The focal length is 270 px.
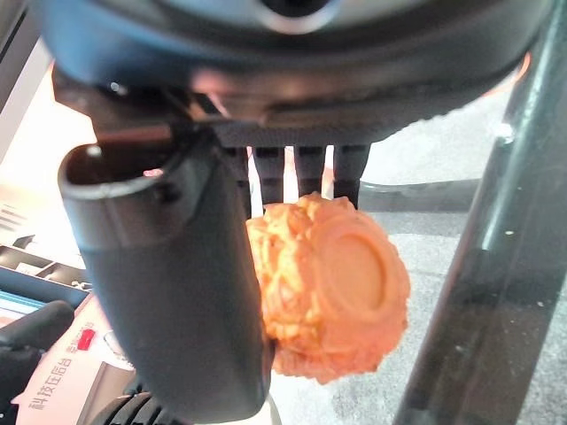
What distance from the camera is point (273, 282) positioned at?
0.304 ft

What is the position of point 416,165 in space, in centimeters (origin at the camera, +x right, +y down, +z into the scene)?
(30.7, -12.9, 60.2)

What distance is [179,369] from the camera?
0.064m

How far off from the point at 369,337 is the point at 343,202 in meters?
0.052

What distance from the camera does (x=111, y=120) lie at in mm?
47

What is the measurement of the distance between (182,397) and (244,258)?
0.134 feet

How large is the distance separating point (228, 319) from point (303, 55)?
0.183 feet

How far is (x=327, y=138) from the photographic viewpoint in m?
0.066

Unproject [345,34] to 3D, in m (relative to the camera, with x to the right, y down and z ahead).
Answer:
(0.010, -0.030, 0.042)

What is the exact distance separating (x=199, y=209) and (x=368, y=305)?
0.246ft

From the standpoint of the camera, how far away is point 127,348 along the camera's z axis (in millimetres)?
60

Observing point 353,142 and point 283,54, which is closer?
point 283,54

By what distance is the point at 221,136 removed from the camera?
0.205ft

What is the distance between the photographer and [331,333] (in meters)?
0.087

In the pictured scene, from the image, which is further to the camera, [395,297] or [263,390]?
[395,297]

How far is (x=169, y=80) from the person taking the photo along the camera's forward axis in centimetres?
4.6

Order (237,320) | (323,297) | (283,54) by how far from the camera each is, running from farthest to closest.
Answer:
(323,297)
(237,320)
(283,54)

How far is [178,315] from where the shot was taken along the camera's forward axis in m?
0.056

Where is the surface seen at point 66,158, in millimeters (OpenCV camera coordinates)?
(-40, -12, 49)

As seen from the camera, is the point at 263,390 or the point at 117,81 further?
the point at 263,390

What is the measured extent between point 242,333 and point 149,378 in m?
0.025

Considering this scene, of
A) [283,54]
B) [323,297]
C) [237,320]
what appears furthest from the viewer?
[323,297]
